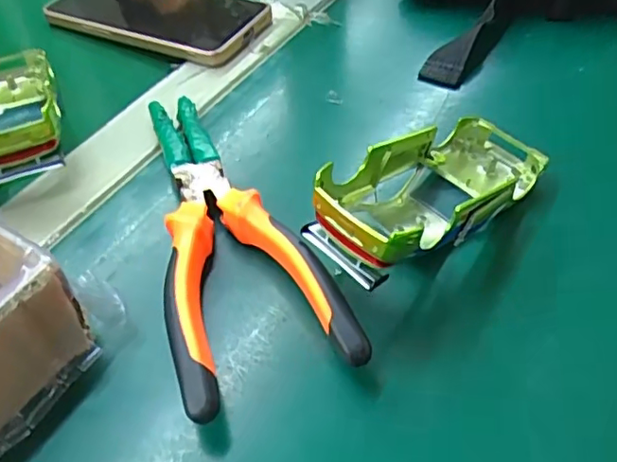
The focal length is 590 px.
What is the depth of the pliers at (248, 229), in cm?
28.2
